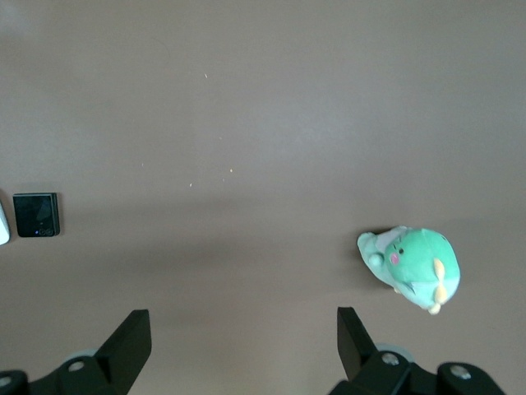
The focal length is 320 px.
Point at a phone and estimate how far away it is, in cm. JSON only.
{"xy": [37, 215], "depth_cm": 59.3}
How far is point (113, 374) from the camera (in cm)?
11.6
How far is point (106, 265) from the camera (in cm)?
62.2
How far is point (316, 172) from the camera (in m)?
0.609
